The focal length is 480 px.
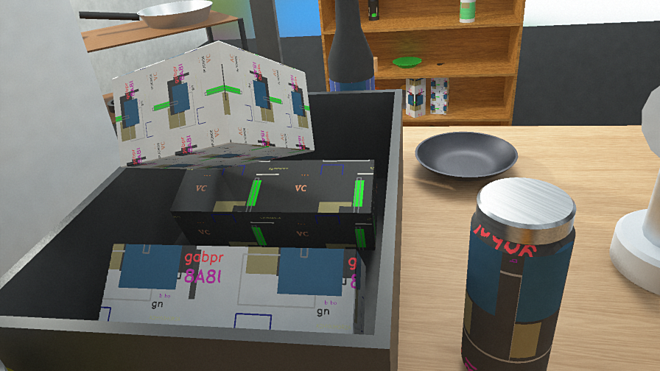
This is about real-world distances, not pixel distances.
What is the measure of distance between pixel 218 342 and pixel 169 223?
0.294 m

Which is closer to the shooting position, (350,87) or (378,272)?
(378,272)

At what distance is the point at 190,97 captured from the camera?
1.196 feet

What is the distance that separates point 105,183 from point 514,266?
1.120ft

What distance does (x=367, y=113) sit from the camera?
1.889ft

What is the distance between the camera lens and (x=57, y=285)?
1.181 ft

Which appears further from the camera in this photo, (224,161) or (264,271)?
(224,161)

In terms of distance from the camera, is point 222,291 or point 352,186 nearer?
point 222,291

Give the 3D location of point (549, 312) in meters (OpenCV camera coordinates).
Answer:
(0.140, 0.081, 0.305)

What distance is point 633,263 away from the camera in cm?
41.7

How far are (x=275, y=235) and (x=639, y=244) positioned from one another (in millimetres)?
335

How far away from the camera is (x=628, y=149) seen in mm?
634

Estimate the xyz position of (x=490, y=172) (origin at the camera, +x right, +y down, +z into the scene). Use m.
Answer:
(0.204, -0.016, 0.605)

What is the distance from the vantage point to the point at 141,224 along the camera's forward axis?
0.472 meters

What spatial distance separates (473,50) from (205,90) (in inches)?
86.87

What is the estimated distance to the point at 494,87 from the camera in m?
2.406

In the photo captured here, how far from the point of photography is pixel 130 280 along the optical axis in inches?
14.08
